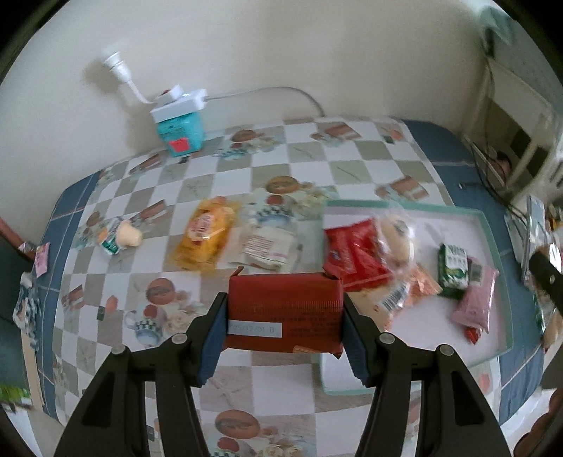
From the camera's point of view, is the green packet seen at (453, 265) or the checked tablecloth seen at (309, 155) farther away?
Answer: the checked tablecloth
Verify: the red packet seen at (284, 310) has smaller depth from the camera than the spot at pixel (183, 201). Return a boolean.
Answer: true
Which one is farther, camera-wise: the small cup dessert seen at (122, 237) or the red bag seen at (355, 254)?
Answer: the small cup dessert
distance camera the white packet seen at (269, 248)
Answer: roughly 25.8 cm
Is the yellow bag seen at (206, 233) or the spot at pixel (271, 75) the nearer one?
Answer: the yellow bag seen at (206, 233)
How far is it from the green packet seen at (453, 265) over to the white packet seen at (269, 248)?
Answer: roughly 24.1 cm
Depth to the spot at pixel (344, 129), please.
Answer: roughly 39.0 cm
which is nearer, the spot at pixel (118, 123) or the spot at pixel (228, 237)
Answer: the spot at pixel (228, 237)
